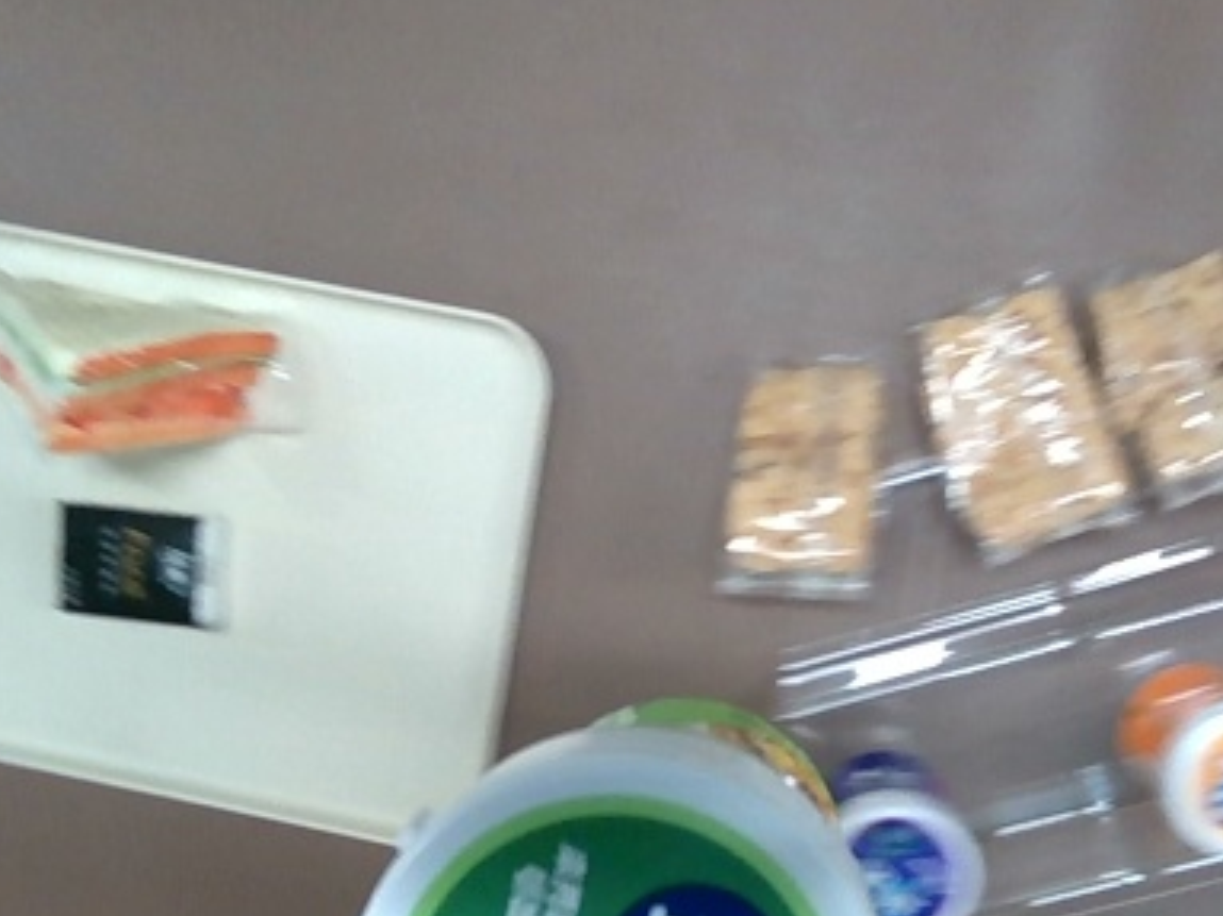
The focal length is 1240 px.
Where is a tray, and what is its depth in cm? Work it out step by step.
Pixel: (343, 700)
Endpoints: (91, 776), (188, 262)
Span in the image = √((188 - 91)² + (776 - 262)²) = 523 px
Actual span ≈ 26.6 cm
Distance = focal length × actual span / span in the image = 1240 × 26.6 / 523 = 63.1 cm
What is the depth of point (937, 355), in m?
0.551
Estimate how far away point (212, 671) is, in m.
0.620
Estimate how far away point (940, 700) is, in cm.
59.2
